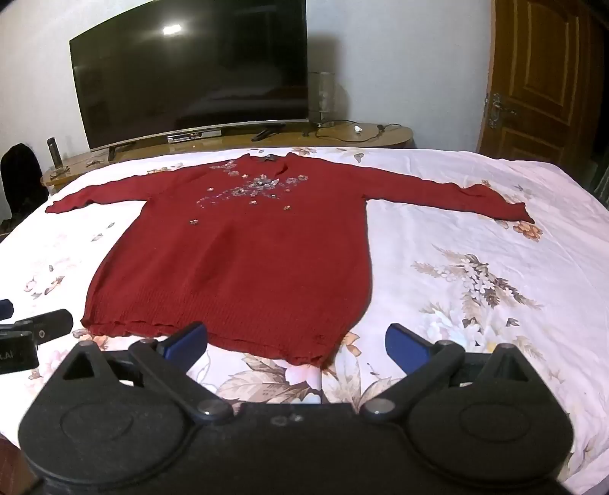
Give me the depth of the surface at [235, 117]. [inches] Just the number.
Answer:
43.8
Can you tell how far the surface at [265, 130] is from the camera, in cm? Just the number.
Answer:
114.2
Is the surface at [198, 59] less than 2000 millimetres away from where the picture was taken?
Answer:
yes
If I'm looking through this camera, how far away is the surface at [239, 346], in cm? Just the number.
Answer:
28.4
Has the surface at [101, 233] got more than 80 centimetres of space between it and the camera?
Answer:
no
